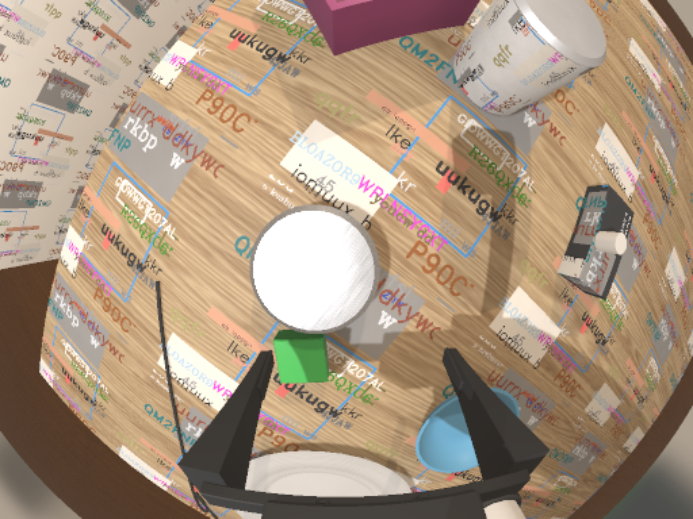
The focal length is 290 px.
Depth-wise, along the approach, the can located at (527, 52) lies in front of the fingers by 12 millimetres.
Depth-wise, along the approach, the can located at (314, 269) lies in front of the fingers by 33 millimetres.
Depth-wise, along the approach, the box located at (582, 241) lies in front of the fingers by 54 millimetres.
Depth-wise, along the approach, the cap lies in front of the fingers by 22 millimetres.
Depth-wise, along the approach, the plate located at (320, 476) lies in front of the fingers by 10 millimetres.
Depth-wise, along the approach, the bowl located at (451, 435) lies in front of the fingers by 22 millimetres.
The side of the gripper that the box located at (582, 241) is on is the right.
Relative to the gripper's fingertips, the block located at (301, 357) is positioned 40 millimetres left, 24 millimetres down and 29 millimetres forward.
